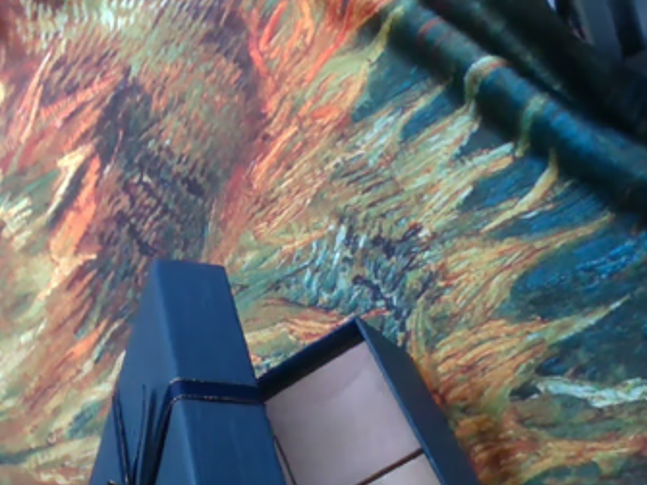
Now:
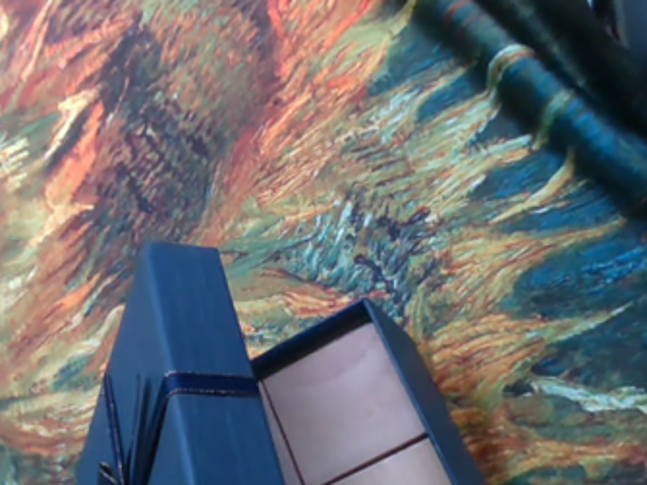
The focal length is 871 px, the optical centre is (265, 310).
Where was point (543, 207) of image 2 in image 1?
[532, 211]
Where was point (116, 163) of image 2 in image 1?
[116, 212]
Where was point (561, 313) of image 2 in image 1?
[559, 313]
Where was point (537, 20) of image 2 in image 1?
[508, 32]
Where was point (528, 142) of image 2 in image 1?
[511, 149]
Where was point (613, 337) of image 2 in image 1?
[613, 331]
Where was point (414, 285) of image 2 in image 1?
[413, 299]
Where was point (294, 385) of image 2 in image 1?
[294, 407]
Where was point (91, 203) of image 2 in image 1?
[94, 253]
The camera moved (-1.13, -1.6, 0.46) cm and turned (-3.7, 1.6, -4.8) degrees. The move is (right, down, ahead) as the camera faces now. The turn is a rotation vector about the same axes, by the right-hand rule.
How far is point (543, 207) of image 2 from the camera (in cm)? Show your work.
In image 1: (532, 211)
Lens distortion: small
Corrected for the turn = (532, 211) rotated by (3.7, -1.6, 4.8) degrees = (517, 176)
Shift in y = 176 - 207 = -31 px
Pixels from centre = 176 - 310 = -134 px
Depth = (focal length * move down - pixels from centre * move ahead) / shift = (871 * (-1.6) - (-134) * 0.46) / (-31) = (-1393.6 - (-61.64)) / (-31) = -1331.96 / (-31) = 43.0 cm
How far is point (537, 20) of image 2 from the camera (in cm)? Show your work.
In image 1: (508, 32)
Lens distortion: small
Corrected for the turn = (508, 32) rotated by (3.7, -1.6, 4.8) degrees = (512, -8)
Shift in y = -8 - 20 = -28 px
Pixels from centre = -8 - 310 = -318 px
Depth = (focal length * move down - pixels from centre * move ahead) / shift = (871 * (-1.6) - (-318) * 0.46) / (-28) = (-1393.6 - (-146.28)) / (-28) = -1247.32 / (-28) = 44.5 cm
